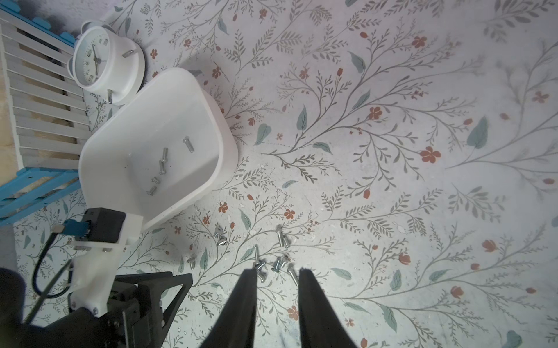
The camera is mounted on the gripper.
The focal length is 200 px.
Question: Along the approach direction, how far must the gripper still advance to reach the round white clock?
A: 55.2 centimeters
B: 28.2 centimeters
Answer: B

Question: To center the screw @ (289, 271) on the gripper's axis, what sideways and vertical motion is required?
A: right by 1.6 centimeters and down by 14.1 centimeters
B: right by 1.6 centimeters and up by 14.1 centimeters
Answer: A

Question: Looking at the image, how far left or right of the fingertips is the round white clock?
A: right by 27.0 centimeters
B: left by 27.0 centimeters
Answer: B

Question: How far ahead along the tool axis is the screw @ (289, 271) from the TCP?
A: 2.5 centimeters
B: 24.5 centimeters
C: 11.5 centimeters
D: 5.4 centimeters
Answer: C

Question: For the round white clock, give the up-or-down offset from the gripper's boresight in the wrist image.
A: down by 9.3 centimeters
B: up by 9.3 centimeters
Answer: B

